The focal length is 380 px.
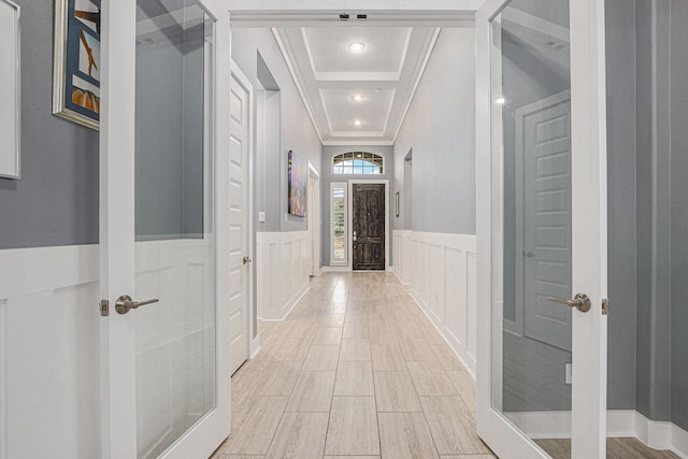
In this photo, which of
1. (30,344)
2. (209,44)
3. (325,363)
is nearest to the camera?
(30,344)

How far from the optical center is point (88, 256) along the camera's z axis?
1.25m

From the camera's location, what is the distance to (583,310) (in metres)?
1.25

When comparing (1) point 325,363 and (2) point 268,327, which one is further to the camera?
(2) point 268,327

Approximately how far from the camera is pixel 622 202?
188 centimetres

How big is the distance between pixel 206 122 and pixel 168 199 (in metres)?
0.43

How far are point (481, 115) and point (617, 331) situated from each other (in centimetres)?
126

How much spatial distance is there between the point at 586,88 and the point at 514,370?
1177 mm

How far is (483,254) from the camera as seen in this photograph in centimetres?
183

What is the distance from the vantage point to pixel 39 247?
1.08 metres

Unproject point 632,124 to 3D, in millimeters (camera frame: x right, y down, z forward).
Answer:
(1416, -517, 1873)

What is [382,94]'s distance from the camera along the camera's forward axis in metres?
5.99

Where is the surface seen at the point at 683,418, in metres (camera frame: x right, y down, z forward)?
(1.52, 0.85, 1.71)

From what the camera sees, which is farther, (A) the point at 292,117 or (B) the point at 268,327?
(A) the point at 292,117

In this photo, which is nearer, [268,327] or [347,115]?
[268,327]

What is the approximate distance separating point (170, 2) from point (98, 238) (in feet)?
3.24

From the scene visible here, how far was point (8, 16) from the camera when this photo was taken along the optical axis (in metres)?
0.97

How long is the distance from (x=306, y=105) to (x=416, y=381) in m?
4.75

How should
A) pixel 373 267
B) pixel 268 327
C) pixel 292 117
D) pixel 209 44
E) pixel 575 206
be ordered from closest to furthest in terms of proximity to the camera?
pixel 575 206 → pixel 209 44 → pixel 268 327 → pixel 292 117 → pixel 373 267

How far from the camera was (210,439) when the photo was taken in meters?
1.71

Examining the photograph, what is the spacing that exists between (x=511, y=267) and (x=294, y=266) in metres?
3.59

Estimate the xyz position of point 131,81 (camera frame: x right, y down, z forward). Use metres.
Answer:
(-0.69, -0.48, 1.25)

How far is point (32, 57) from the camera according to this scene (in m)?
1.06
